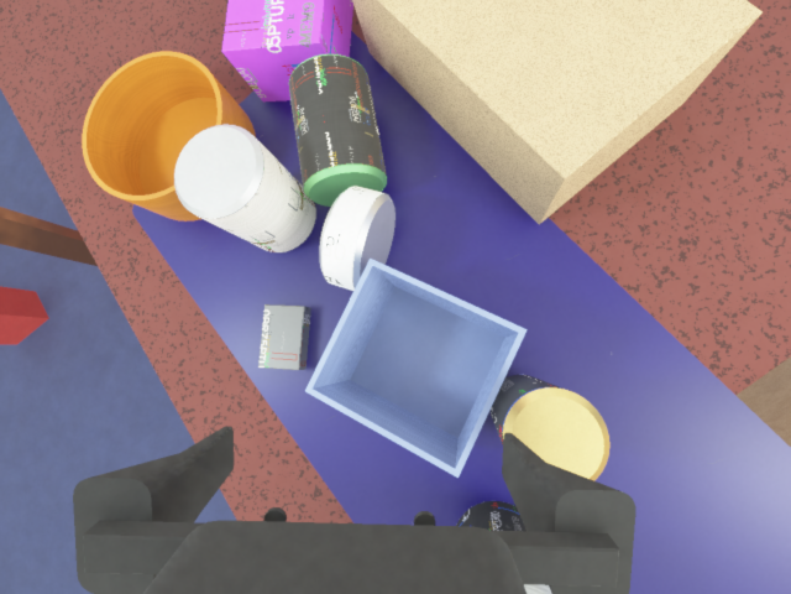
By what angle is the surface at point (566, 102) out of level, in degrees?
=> 0°
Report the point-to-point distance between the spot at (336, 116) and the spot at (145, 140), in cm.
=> 26 cm
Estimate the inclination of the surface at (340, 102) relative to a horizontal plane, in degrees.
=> 24°
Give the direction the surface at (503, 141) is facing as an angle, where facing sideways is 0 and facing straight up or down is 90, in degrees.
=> 0°
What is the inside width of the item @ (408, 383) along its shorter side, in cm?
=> 9 cm
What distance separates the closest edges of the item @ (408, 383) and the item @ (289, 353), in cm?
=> 4 cm
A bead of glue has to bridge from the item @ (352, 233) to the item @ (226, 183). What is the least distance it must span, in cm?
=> 5 cm
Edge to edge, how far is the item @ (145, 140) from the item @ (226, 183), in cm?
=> 2 cm
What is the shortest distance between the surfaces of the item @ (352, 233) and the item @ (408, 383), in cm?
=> 1 cm
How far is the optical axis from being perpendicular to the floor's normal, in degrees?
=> 77°
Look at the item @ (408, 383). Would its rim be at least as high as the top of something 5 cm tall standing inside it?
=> yes
